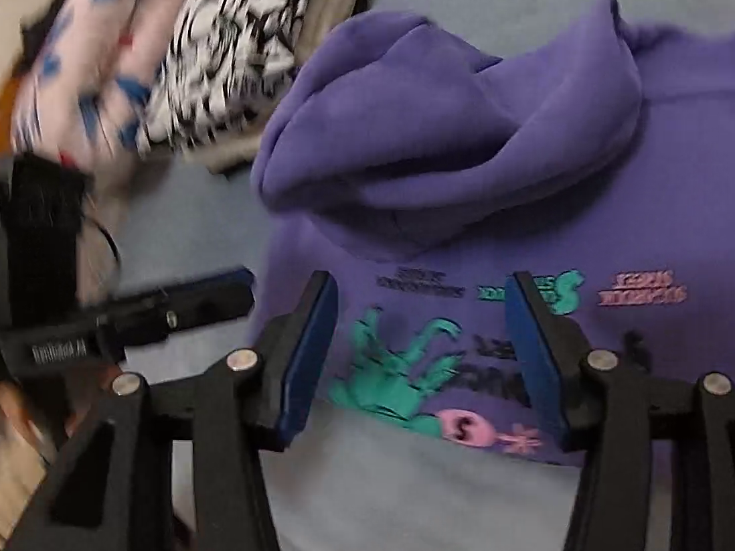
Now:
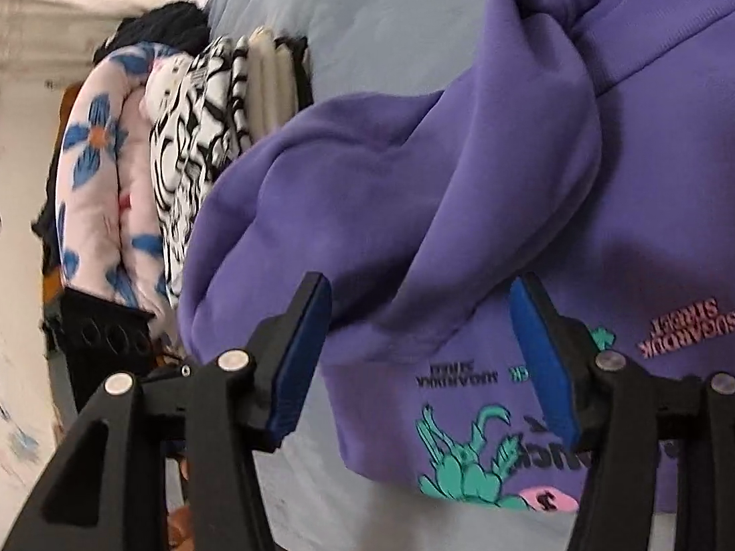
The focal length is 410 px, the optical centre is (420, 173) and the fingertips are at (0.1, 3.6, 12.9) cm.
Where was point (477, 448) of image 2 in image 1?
[411, 359]
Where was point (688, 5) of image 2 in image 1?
[716, 77]
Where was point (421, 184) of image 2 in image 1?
[508, 107]
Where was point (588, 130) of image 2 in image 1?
[630, 121]
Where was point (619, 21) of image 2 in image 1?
[665, 65]
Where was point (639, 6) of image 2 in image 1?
[683, 62]
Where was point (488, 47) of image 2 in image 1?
[591, 34]
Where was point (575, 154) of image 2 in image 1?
[619, 131]
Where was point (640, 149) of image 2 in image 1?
[653, 151]
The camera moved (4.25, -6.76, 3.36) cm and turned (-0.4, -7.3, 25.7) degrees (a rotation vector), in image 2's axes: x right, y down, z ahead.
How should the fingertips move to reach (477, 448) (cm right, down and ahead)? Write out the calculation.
Same point in image 1: (411, 359)
Lens distortion: too large to triangulate
Estimated depth ≈ 21.4 cm
Right of the camera ≈ 3.6 cm
Down from the camera ≈ 17.3 cm
Offset = (right, down, depth) - fingertips = (3.6, 17.3, 21.4) - (0.1, 3.6, 12.9) = (3.5, 13.7, 8.5) cm
Would closing now pinch that exact spot? no
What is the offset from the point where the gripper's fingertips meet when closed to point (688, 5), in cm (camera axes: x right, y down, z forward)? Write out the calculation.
Same point in image 1: (716, 77)
Lens distortion: too large to triangulate
Estimated depth ≈ 15.3 cm
Right of the camera ≈ 12.8 cm
Down from the camera ≈ -8.0 cm
Offset = (right, down, depth) - fingertips = (12.8, -8.0, 15.3) - (0.1, 3.6, 12.9) = (12.7, -11.6, 2.4) cm
Would closing now pinch that exact spot? no
